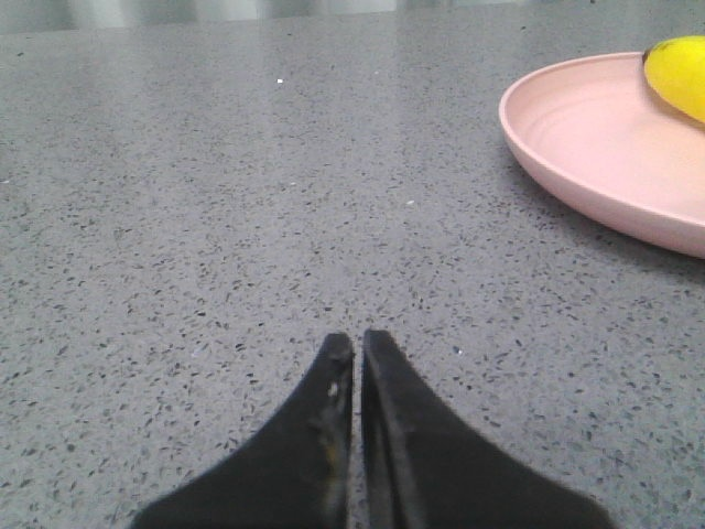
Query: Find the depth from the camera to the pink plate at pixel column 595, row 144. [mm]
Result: 287mm
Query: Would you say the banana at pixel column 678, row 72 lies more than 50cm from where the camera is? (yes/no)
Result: No
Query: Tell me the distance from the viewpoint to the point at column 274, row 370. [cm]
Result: 17.6cm
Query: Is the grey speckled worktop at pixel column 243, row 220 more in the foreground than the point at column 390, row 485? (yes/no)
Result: No
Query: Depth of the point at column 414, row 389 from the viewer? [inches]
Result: 3.4in
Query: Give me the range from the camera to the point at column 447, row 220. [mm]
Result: 243mm
